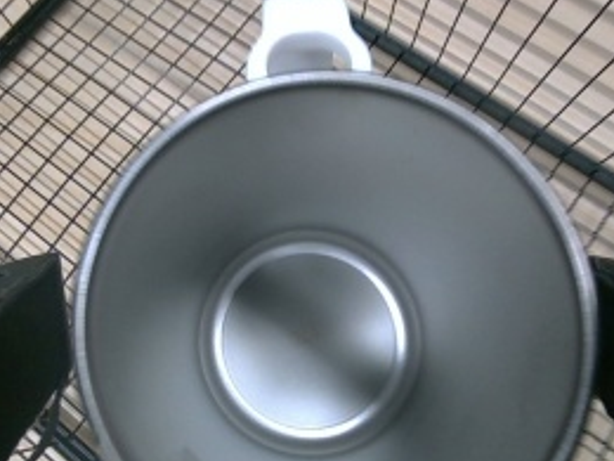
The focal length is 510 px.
The depth of the surface at x=102, y=81 is 22.1 centimeters.
The surface at x=237, y=5 has a depth from the camera of 23.4 centimeters.
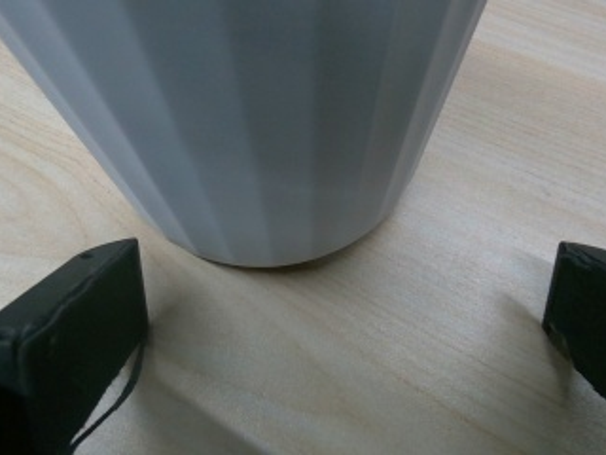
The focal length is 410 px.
The depth of the surface at x=455, y=93 is 13.6 centimeters.
The surface at x=67, y=431 has a depth from the camera of 6.2 centimeters.
